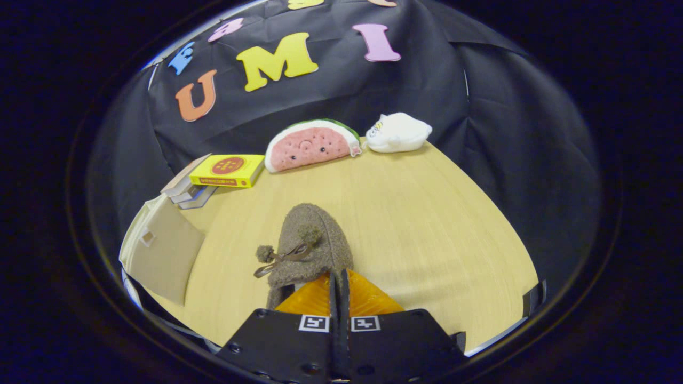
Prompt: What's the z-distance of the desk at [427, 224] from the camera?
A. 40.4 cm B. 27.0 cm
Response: B. 27.0 cm

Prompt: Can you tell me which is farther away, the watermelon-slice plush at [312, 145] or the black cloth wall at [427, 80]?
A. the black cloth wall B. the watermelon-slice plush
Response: A. the black cloth wall

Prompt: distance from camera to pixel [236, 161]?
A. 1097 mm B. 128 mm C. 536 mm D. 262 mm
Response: C. 536 mm

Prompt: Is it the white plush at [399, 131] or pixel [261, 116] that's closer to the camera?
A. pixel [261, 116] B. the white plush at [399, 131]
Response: B. the white plush at [399, 131]

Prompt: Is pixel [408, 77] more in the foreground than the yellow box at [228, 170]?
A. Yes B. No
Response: B. No

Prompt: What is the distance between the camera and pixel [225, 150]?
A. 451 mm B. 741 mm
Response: B. 741 mm

